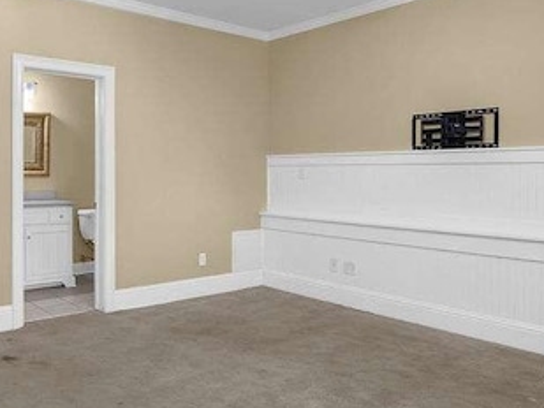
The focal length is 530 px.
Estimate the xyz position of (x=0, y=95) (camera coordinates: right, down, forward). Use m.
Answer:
(-2.13, -0.85, 3.83)

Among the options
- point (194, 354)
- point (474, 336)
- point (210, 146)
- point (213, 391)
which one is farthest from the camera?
point (210, 146)

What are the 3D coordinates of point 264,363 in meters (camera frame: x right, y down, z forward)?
(-0.07, 1.04, 3.65)

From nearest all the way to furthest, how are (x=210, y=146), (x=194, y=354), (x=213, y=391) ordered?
(x=213, y=391) < (x=194, y=354) < (x=210, y=146)

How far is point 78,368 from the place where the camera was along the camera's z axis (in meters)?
3.31

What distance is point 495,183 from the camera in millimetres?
4481

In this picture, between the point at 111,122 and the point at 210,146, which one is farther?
the point at 210,146

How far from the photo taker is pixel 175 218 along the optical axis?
515 centimetres

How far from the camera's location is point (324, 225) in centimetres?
536

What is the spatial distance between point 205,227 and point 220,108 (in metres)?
1.26

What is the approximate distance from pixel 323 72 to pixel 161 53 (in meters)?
1.66

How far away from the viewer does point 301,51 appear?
570 centimetres

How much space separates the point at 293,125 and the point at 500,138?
2.05m

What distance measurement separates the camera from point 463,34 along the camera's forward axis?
459 cm

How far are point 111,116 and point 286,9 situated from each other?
1.98 meters

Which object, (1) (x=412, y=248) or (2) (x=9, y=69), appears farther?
(1) (x=412, y=248)

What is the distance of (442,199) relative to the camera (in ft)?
15.6

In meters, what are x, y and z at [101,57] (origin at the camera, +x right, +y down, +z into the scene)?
(-1.52, -1.31, 4.49)

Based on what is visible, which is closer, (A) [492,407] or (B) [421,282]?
(A) [492,407]

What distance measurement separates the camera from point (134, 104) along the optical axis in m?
4.77

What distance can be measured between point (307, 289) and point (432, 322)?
1.25 metres

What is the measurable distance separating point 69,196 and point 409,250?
151 inches

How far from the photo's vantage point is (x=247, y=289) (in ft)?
18.8
